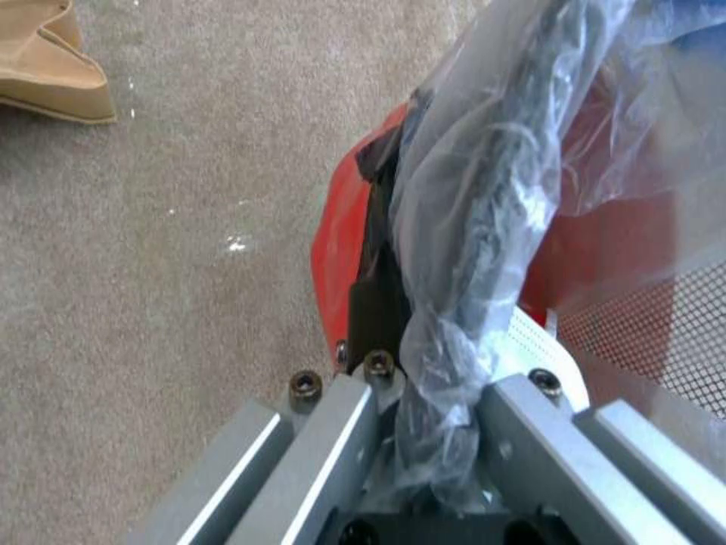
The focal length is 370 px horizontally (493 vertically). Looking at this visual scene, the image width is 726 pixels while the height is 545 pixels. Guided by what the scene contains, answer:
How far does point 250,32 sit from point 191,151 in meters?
0.127

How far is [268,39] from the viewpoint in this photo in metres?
0.416

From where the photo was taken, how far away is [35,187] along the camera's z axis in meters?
0.318

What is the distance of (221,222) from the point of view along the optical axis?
369mm

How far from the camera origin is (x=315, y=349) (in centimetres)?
38.4

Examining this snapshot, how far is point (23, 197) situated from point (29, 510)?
19.2 cm

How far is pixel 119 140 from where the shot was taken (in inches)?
13.69

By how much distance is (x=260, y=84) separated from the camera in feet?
1.334

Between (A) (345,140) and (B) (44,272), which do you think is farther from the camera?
(A) (345,140)

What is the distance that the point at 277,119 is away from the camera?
40.8cm

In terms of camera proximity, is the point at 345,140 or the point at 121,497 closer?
the point at 121,497

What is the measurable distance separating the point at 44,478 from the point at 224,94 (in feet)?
0.989

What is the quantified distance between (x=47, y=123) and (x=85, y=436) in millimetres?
211

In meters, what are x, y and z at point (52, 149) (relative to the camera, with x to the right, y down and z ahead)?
(-0.277, -0.082, 0.327)

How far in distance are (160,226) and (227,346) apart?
106 mm

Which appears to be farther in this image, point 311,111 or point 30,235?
point 311,111

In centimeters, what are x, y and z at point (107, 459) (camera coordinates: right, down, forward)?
(-21.1, 11.7, 30.3)

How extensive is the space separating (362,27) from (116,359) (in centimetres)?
38.3

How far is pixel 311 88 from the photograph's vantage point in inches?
16.82

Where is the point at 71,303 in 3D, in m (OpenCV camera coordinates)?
(-0.250, 0.021, 0.314)

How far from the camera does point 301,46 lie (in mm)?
429
